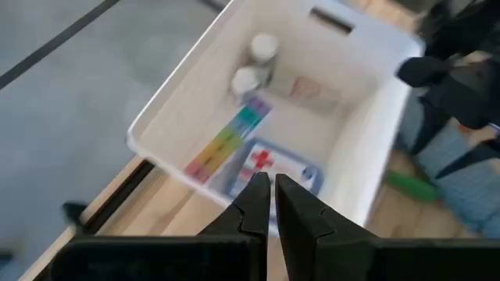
If the hand keeps moving straight where it points, how far until the fingertips are level with the rainbow pill organiser strip seen at column 228, row 140?
A) 24.6 centimeters
B) 38.9 centimeters
Answer: B
The rainbow pill organiser strip seen at column 228, row 140: left or right of the hand?
A) left
B) right
Answer: A
